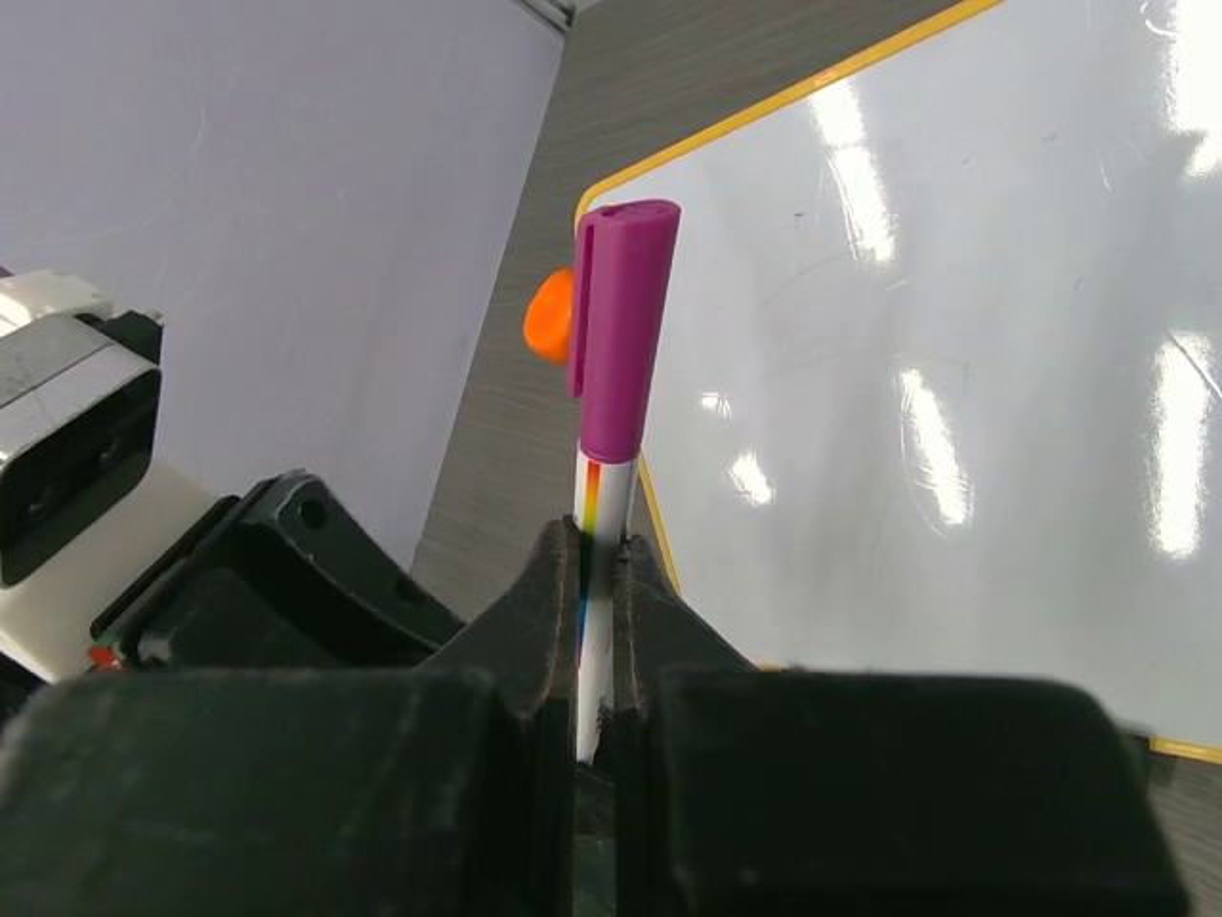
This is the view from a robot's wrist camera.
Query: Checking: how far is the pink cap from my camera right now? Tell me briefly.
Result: 10.3cm from the camera.
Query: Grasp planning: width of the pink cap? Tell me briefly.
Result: About 1.4cm.
